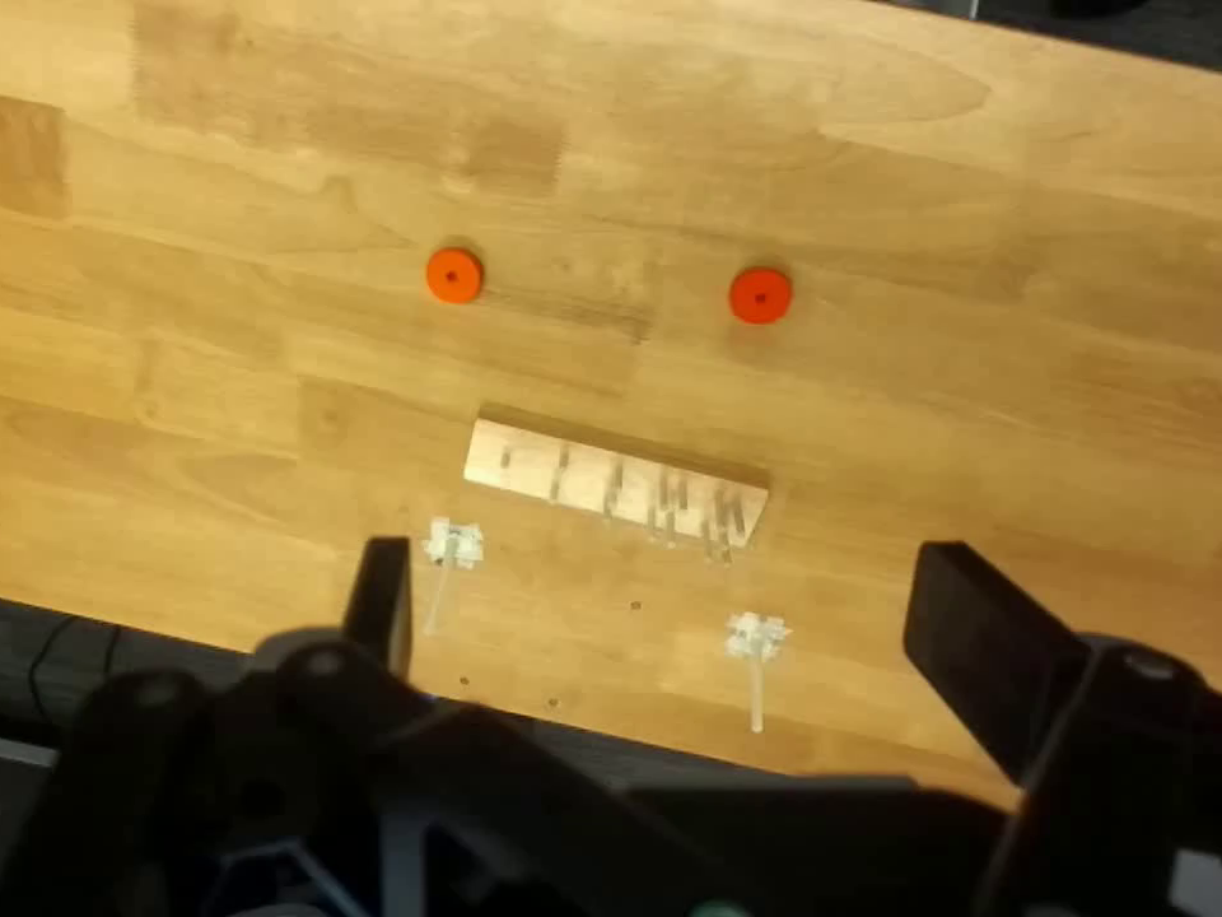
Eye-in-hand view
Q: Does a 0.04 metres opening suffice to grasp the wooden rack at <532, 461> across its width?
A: No
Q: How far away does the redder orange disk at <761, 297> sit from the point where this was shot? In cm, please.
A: Approximately 59.4 centimetres
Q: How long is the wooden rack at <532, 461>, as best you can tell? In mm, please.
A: Approximately 215 millimetres
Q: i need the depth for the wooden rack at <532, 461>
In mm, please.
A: Approximately 678 millimetres
